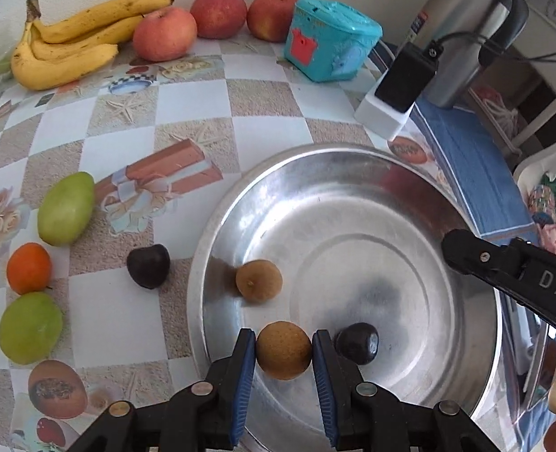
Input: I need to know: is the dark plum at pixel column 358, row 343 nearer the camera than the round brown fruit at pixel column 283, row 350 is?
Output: No.
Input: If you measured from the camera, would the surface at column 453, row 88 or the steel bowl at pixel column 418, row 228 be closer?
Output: The steel bowl at pixel column 418, row 228.
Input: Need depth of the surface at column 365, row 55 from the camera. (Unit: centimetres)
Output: 25.6 cm.
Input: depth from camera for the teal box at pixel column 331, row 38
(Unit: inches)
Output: 8.7 in.
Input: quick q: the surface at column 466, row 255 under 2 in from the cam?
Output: No.
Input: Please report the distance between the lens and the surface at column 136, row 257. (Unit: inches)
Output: 5.5 in.
